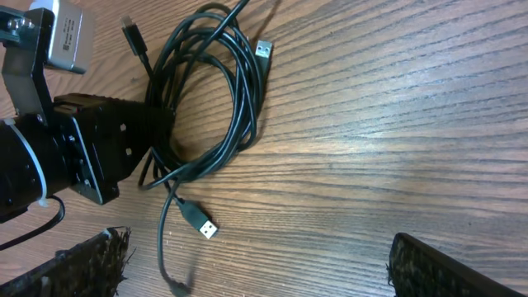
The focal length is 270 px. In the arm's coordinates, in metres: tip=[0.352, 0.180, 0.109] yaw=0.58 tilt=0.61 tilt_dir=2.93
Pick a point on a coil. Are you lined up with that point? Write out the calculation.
Coil: pixel (239, 107)
Spot straight below the gripper: (331, 193)
Error right in the picture ≈ -0.070 m
Error up in the picture ≈ 0.066 m
Picture right, in the arm's axes = (cos(yaw), sin(yaw)) = (cos(0.58), sin(0.58)) = (0.836, 0.548)
Picture up, in the arm's axes = (-sin(yaw), cos(yaw)) = (-0.548, 0.836)
Move = error right × picture right + error up × picture up = -0.070 × (0.836, 0.548) + 0.066 × (-0.548, 0.836) = (-0.095, 0.017) m
Target = tip + move = (0.352, 0.180) + (-0.095, 0.017) = (0.257, 0.197) m
Length of the move = √((-0.095)² + 0.017²) = 0.097 m
Lined up (within 0.02 m)? 0.097 ≥ 0.02, so no
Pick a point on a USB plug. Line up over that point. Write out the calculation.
USB plug: pixel (202, 223)
Spot straight below the gripper: (331, 193)
Error right in the picture ≈ -0.119 m
Error up in the picture ≈ -0.037 m
Picture right, in the arm's axes = (cos(yaw), sin(yaw)) = (cos(0.58), sin(0.58)) = (0.836, 0.548)
Picture up, in the arm's axes = (-sin(yaw), cos(yaw)) = (-0.548, 0.836)
Move = error right × picture right + error up × picture up = -0.119 × (0.836, 0.548) + (-0.037) × (-0.548, 0.836) = (-0.079, -0.096) m
Target = tip + move = (0.352, 0.180) + (-0.079, -0.096) = (0.273, 0.084) m
Length of the move = √((-0.079)² + (-0.096)²) = 0.124 m
Lined up before moving (within 0.02 m)? 0.124 ≥ 0.02, so no
